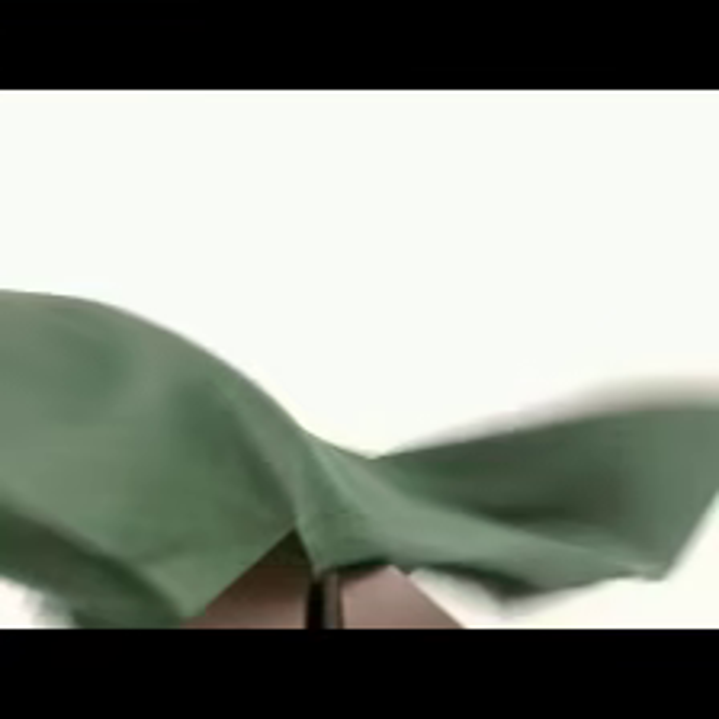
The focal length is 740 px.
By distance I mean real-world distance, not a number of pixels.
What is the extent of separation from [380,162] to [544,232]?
13.5cm

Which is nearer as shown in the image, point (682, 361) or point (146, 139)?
point (682, 361)

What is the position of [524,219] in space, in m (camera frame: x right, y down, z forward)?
(0.142, -0.120, 0.491)

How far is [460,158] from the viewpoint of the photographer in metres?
0.512

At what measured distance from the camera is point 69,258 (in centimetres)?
60.7

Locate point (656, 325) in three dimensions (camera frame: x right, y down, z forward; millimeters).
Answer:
(212, -45, 455)

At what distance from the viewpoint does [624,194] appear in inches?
18.26

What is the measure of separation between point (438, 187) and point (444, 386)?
14.1 centimetres

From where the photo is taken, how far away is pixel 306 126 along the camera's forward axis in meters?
0.569

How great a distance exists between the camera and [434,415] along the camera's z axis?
50.5cm

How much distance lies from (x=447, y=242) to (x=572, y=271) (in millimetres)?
87

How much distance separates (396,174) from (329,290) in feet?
0.316

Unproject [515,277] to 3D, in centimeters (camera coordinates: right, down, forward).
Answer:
(13.6, -8.2, 49.3)

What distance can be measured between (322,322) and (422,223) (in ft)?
0.332

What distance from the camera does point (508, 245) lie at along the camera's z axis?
495mm

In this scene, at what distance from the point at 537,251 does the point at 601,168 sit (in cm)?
6.3

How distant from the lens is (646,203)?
45.8 centimetres

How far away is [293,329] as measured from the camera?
55.6cm

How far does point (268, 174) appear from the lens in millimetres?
583
